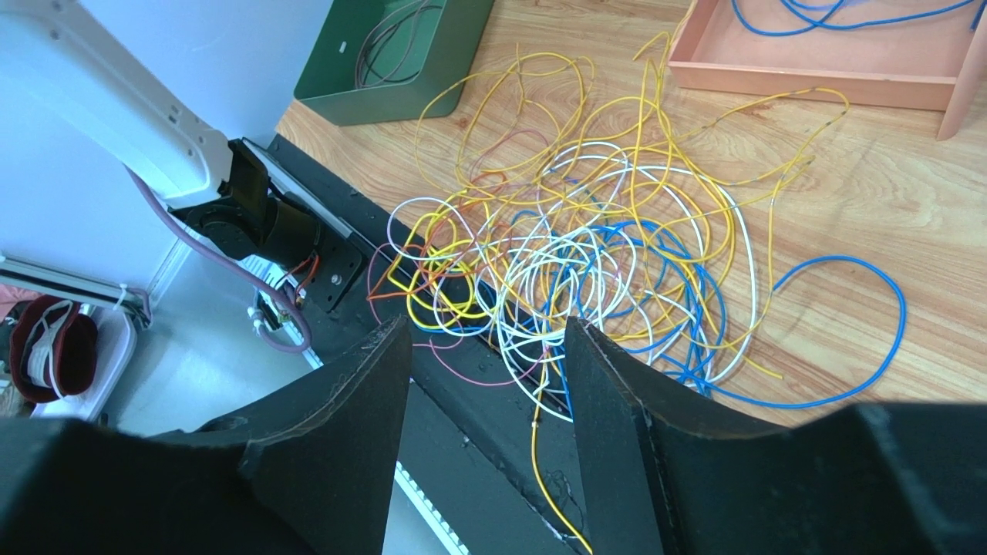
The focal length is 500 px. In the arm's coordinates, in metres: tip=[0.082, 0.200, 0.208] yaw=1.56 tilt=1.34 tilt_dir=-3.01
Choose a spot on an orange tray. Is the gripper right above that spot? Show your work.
Orange tray: at (910, 64)
Going straight down, the gripper lands at: (660, 416)
Offset right in the picture ~ 0.174 m
Offset up in the picture ~ 0.186 m
Picture right, in the arm's axes = (cos(yaw), sin(yaw)) = (cos(1.56), sin(1.56)) = (0.011, 1.000)
Picture up, in the arm's axes = (-sin(yaw), cos(yaw)) = (-1.000, 0.011)
Move = offset right * picture right + offset up * picture up = 0.174 * (0.011, 1.000) + 0.186 * (-1.000, 0.011) = (-0.184, 0.176) m
Goal = tip + move = (0.082, 0.200) + (-0.184, 0.176) = (-0.102, 0.376) m
Distance to move = sqrt((-0.184)**2 + 0.176**2) = 0.255 m
Lined up (within 0.02 m)? 0.255 >= 0.02, so no
